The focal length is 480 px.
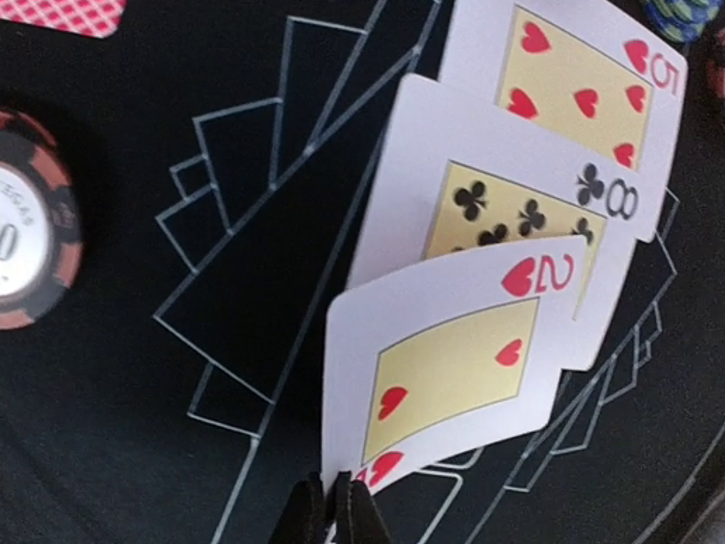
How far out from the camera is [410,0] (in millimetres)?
94

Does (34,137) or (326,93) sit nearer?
(34,137)

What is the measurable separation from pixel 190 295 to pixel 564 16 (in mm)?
115

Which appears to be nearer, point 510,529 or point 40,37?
point 40,37

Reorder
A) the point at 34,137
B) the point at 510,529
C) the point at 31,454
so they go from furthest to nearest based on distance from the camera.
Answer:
the point at 510,529 → the point at 31,454 → the point at 34,137

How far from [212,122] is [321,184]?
0.085 feet

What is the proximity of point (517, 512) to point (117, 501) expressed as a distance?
131 mm

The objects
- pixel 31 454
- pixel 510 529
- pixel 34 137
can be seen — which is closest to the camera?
pixel 34 137

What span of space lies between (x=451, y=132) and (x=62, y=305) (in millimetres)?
94

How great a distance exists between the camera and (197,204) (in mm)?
93

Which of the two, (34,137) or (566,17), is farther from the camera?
(566,17)

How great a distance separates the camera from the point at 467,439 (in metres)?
0.13

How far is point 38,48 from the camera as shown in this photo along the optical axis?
7.3 centimetres

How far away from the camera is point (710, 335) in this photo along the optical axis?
166mm

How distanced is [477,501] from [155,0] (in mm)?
164

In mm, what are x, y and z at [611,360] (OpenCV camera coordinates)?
(84, 30, 145)

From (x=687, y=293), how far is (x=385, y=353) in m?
0.13

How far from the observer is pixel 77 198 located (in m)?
0.08

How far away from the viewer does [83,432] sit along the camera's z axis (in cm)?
9.7

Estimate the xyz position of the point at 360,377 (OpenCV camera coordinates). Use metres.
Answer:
(0.000, 0.023, 0.102)

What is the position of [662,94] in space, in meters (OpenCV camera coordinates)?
(0.095, -0.054, 0.124)

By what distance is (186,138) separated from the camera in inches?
3.48

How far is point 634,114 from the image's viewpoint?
0.12 metres
